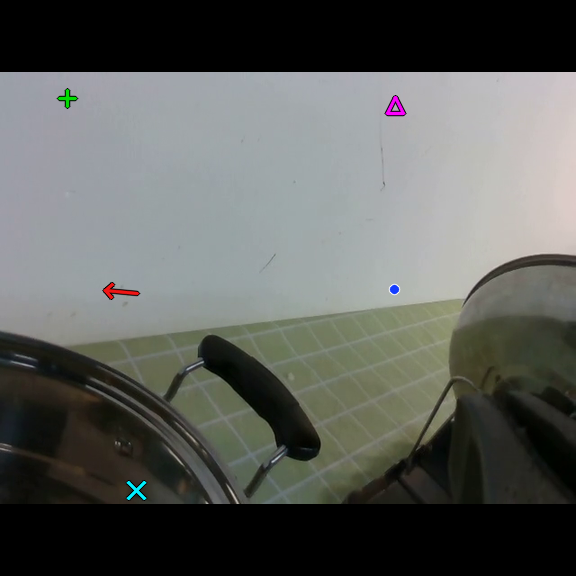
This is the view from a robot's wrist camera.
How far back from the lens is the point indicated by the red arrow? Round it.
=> 18 inches
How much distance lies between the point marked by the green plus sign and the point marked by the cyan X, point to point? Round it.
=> 10 inches
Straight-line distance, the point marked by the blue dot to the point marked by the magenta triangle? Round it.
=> 12 inches
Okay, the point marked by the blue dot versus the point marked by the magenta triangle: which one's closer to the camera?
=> the point marked by the magenta triangle
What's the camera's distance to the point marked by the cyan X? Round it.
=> 11 inches
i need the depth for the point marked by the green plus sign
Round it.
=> 14 inches
